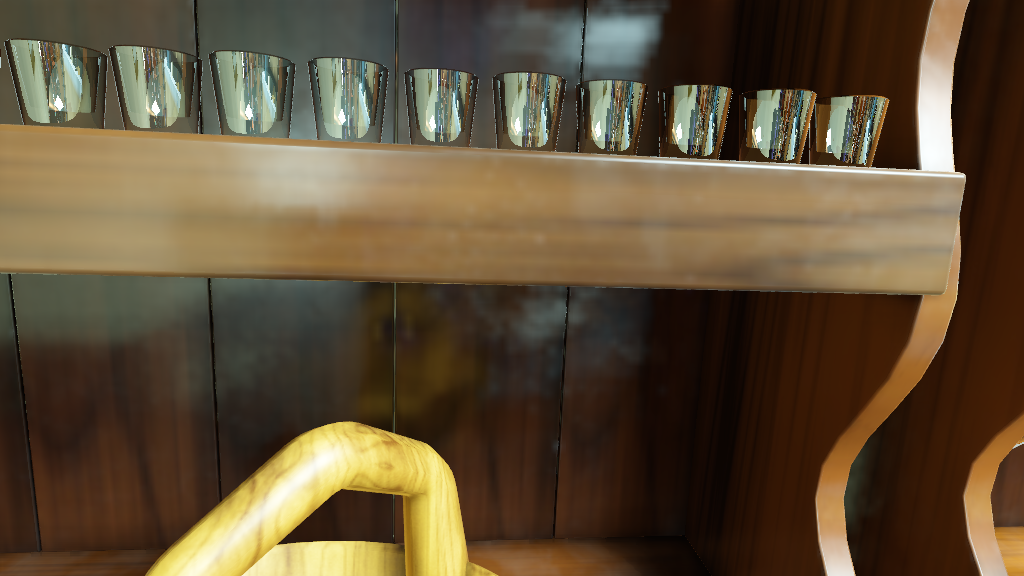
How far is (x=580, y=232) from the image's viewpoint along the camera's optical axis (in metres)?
0.30

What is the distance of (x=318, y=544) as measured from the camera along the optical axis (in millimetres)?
430

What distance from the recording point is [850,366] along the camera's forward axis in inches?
15.52

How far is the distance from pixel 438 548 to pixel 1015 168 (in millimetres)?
492

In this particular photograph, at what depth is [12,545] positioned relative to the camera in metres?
0.58

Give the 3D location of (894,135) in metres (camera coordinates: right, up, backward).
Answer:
(0.243, 0.097, -0.360)

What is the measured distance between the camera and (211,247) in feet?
0.94

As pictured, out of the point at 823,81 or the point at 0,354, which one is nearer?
the point at 823,81

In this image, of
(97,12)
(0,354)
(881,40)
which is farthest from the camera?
(0,354)

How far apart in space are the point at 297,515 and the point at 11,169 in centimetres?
21.9

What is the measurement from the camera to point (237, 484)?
593 mm

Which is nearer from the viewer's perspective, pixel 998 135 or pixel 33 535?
pixel 998 135

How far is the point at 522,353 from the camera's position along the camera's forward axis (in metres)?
0.60

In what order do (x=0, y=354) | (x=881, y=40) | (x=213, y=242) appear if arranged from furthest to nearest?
(x=0, y=354)
(x=881, y=40)
(x=213, y=242)

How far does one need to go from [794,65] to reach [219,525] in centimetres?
51.8

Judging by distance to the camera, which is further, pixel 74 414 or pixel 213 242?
pixel 74 414

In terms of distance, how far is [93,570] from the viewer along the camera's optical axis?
56.1cm

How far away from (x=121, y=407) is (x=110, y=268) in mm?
365

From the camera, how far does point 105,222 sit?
0.28m

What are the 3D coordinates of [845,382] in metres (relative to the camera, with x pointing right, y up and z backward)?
(0.235, -0.067, -0.399)

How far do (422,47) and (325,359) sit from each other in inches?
12.67

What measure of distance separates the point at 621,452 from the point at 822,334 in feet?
0.91

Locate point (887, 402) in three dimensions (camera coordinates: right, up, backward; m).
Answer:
(0.250, -0.076, -0.377)
